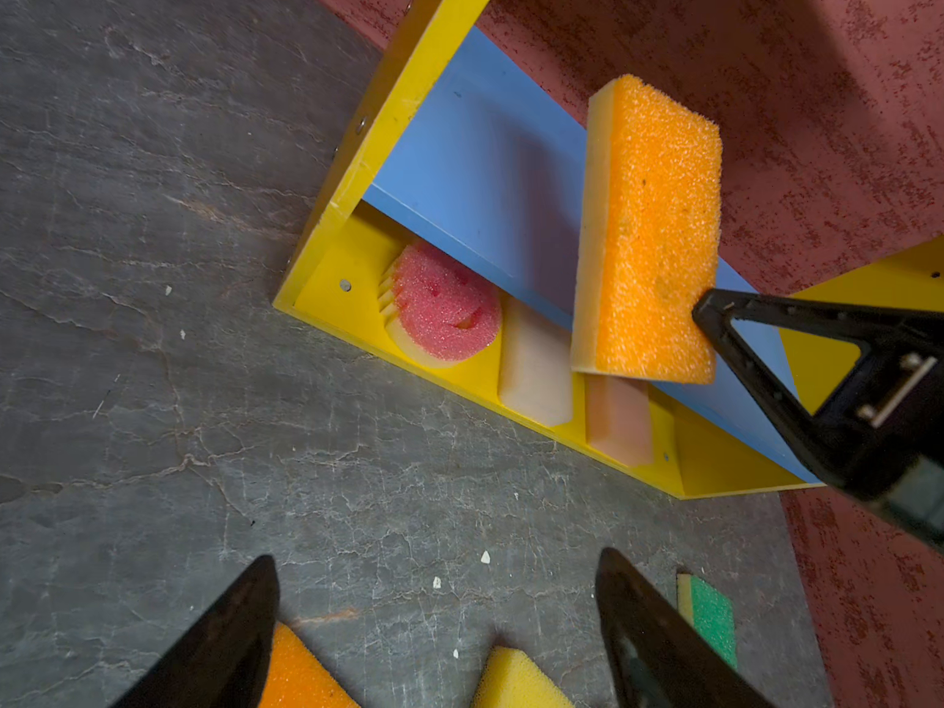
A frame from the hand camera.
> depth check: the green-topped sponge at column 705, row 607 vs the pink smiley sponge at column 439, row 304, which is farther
The green-topped sponge is further.
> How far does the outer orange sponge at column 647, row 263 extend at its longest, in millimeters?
Best guess, 124 mm.
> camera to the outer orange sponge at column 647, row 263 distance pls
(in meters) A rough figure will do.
The camera is 0.18 m from the outer orange sponge at column 647, row 263.
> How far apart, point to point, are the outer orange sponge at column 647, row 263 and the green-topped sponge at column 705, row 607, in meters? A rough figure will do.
Roughly 0.43 m in a straight line.
